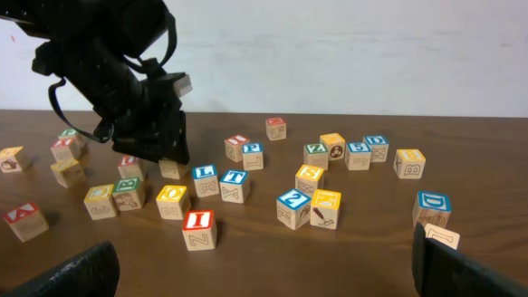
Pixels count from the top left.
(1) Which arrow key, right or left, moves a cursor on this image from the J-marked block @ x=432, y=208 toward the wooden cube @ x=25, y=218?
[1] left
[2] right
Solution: [1]
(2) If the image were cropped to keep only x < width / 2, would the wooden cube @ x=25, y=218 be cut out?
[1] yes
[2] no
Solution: [2]
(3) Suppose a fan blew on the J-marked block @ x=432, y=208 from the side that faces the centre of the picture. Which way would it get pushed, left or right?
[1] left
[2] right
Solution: [2]
